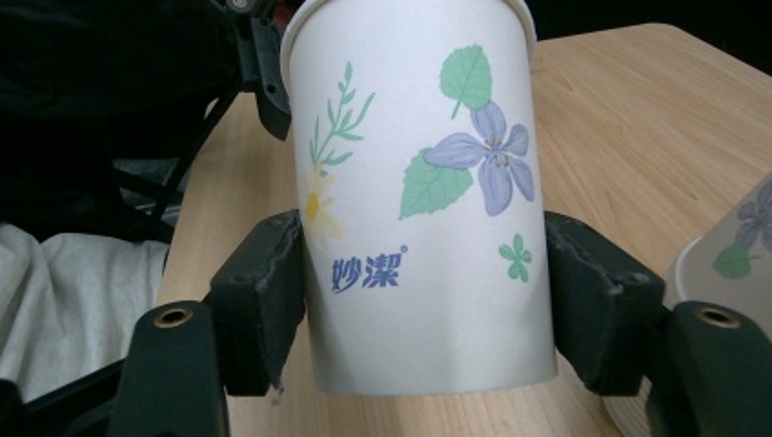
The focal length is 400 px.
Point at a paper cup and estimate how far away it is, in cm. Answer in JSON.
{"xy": [406, 71], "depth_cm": 7.4}
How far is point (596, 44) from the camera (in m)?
0.493
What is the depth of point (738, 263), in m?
0.122
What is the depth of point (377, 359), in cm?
7.2
